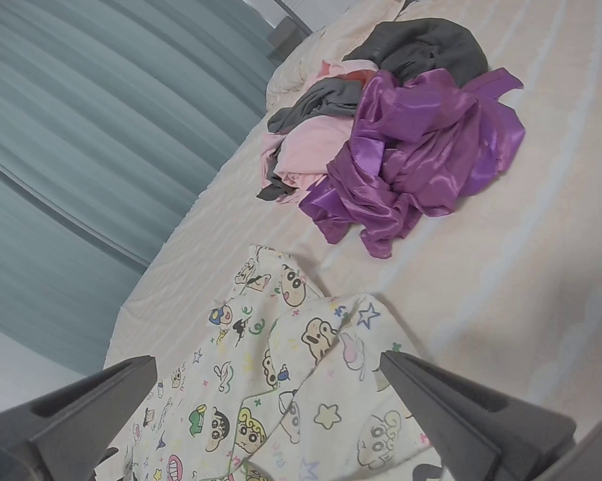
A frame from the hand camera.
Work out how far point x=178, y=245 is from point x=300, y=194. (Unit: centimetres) 74.0 centimetres
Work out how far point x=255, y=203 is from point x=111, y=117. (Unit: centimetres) 122.4 centimetres
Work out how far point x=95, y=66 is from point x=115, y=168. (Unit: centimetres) 62.0 centimetres
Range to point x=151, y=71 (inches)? 40.4 inches
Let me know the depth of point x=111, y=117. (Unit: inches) 40.6 inches
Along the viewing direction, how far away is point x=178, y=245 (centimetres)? 94.2 centimetres
